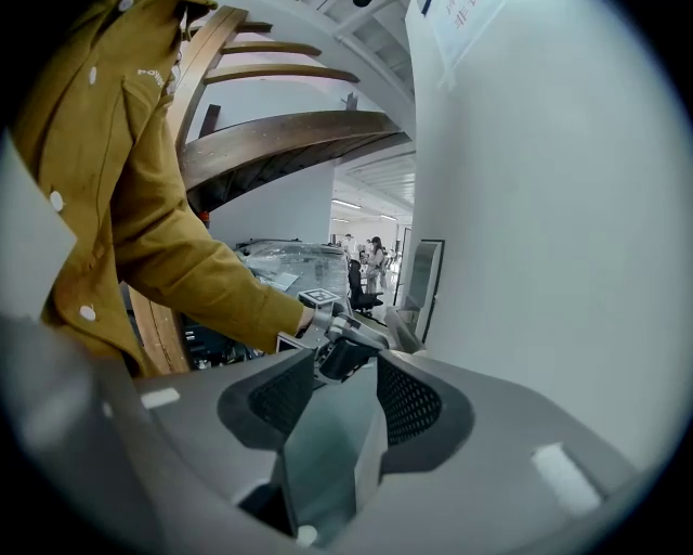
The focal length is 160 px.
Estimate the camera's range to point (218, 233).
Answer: 1.472 m
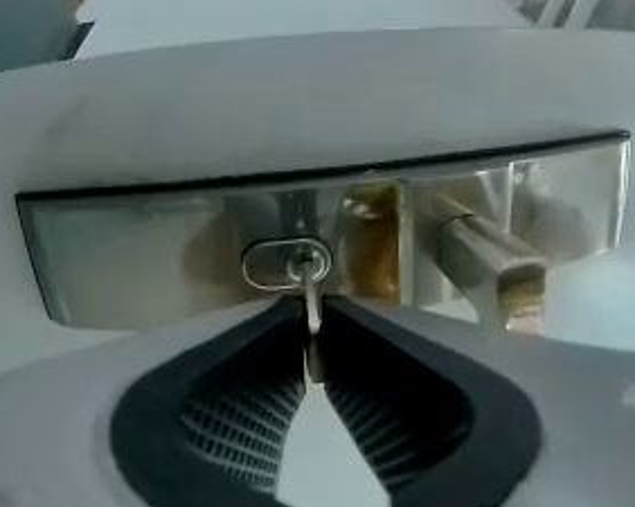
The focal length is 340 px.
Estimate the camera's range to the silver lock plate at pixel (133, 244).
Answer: 0.128 m
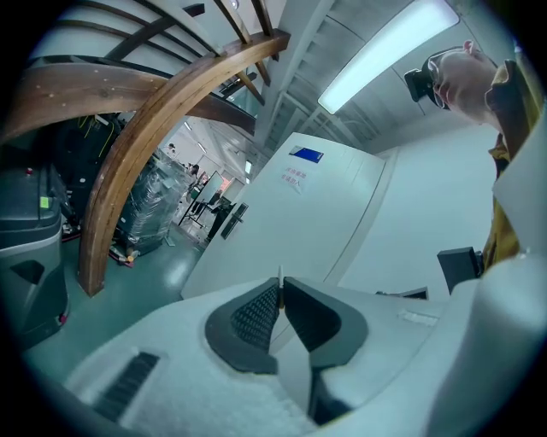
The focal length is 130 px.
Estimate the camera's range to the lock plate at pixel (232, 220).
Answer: 1.032 m
